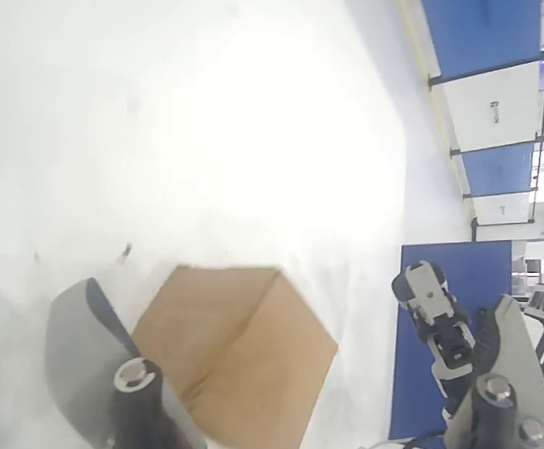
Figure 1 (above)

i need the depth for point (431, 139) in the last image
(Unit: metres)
Around 3.674 m.

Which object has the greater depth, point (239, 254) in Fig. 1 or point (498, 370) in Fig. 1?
Point (239, 254) in Fig. 1 is further.

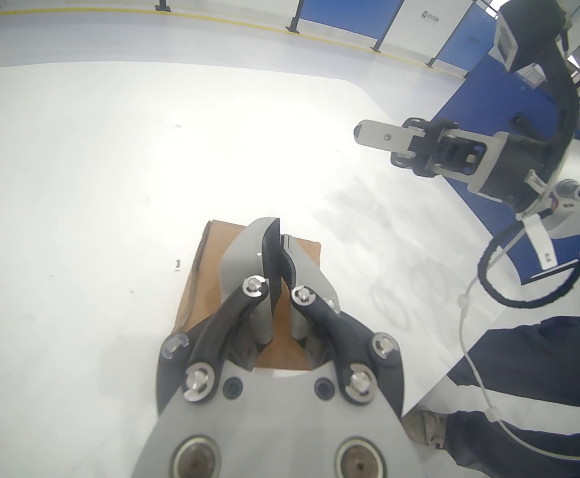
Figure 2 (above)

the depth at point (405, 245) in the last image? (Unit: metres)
Roughly 0.306 m from the viewpoint.

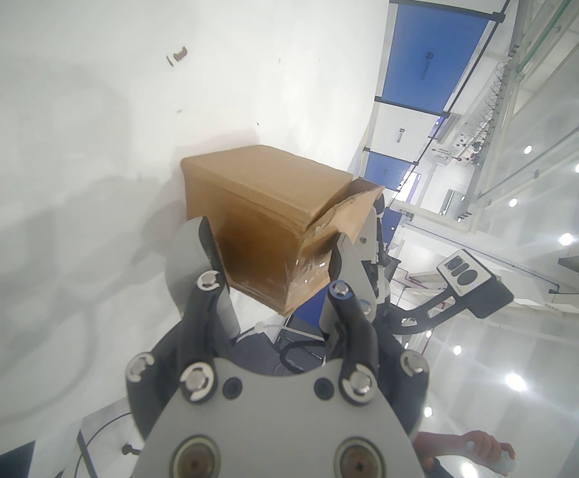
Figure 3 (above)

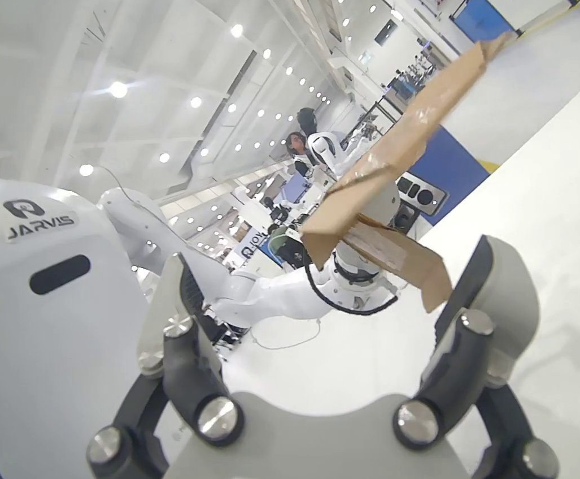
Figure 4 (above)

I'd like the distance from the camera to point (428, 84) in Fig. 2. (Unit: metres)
Around 2.836 m.

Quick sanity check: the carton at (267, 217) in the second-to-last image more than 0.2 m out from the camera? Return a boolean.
False

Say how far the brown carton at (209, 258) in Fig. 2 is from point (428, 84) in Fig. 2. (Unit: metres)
Somewhere around 4.021 m.

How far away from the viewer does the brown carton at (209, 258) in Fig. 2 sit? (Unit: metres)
That's 0.152 m.

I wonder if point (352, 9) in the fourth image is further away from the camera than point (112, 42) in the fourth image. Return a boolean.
True

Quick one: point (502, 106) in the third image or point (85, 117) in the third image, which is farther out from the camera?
That would be point (502, 106) in the third image.

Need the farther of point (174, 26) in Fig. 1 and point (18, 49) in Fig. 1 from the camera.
Probably point (174, 26) in Fig. 1.

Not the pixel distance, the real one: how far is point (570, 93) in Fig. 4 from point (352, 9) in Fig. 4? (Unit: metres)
Straight line: 5.543 m.

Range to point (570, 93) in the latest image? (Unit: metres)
The depth is 1.745 m.

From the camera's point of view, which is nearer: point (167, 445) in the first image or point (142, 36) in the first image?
Pretty sure it's point (167, 445) in the first image.

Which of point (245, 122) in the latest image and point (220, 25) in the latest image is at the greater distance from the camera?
Point (245, 122) in the latest image, it's more distant.

